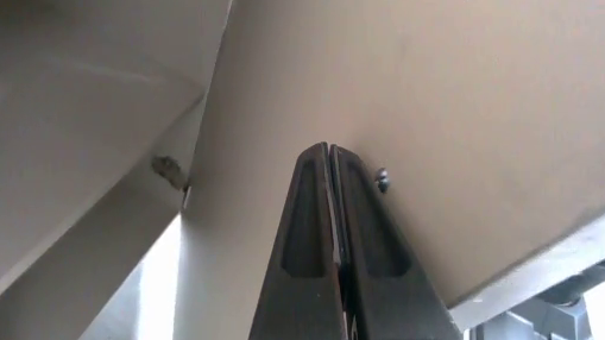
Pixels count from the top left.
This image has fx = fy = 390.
Q1. Depth to the spot at (151, 225), please. A rough figure will do. Spell it out.
A1. five hundred seventy-three millimetres

Q2. Can you measure the spot at (152, 87) to the spot at (20, 94)? A rough figure will do. Spell it out.
A2. one hundred twenty-two millimetres

Q3. Hey, which is nearer the camera, the spot at (20, 94) or the spot at (127, 60)?
A3. the spot at (20, 94)

Q4. Ranking the spot at (166, 187) and the spot at (152, 87) by distance from the camera, which comes out farther?
A4. the spot at (166, 187)

Q5. Calculate the distance from the spot at (127, 60) to the spot at (166, 32). A rough figure will do. Spell it out.
A5. fifty-five millimetres

Q6. Measure the straight-line distance from the spot at (177, 106) to the spot at (166, 187). A rough figure will do. Spell it out.
A6. two hundred fifteen millimetres

